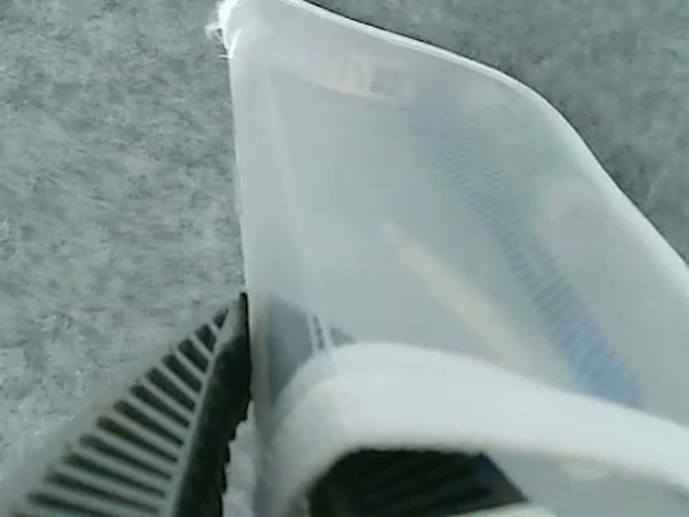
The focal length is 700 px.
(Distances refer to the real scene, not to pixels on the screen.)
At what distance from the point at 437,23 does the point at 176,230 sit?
140mm

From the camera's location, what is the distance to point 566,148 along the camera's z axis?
0.30 m

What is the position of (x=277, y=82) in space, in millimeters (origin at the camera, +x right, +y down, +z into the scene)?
(-25, -67, 262)

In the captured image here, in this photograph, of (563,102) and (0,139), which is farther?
(563,102)

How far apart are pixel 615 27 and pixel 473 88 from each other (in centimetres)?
7.4

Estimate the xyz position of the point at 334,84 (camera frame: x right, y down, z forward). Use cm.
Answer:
(-0.4, -6.9, 27.4)

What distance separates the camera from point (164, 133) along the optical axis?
0.28 metres

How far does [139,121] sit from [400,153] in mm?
104

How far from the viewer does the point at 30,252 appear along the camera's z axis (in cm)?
26.8

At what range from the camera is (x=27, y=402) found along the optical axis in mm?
267

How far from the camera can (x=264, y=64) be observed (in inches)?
10.51

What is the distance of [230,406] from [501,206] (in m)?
0.19

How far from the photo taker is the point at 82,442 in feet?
0.30

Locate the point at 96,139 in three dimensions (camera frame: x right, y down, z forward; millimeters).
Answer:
(-98, -47, 271)

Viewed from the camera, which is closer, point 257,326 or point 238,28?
point 257,326

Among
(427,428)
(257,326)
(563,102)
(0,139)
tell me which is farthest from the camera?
(563,102)

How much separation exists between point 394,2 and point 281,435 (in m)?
0.23

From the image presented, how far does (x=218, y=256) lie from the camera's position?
27.8 cm

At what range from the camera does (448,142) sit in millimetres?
284

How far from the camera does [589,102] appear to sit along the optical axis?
307 mm

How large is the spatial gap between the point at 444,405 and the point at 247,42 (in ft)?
0.69

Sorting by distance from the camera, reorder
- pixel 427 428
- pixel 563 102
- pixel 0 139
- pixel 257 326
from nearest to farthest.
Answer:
pixel 427 428
pixel 257 326
pixel 0 139
pixel 563 102

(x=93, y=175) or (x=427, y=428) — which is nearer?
(x=427, y=428)
